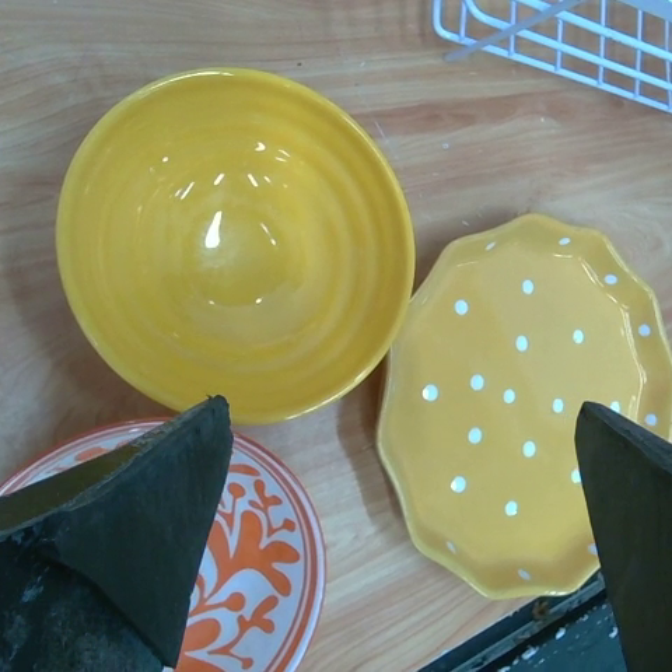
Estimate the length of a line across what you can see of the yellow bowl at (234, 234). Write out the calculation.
Actual span ≈ 12.4 cm
Opposite edges: (59, 209), (412, 279)
Apparent span = sqrt((412 - 59)^2 + (279 - 209)^2) = 360 px
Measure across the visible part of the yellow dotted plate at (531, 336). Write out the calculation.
Actual span ≈ 19.1 cm
Opposite edges: (433, 559), (611, 246)
Apparent span = sqrt((611 - 433)^2 + (559 - 246)^2) = 360 px
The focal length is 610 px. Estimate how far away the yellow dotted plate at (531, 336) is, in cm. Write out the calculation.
Distance from the camera = focal length * actual span / apparent span = 610 * 19.1 / 360 = 32.4 cm
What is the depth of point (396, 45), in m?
0.297
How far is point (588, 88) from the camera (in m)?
0.358
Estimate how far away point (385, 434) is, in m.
0.273
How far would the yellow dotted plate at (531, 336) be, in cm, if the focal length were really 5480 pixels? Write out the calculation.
Distance from the camera = focal length * actual span / apparent span = 5480 * 19.1 / 360 = 290.7 cm
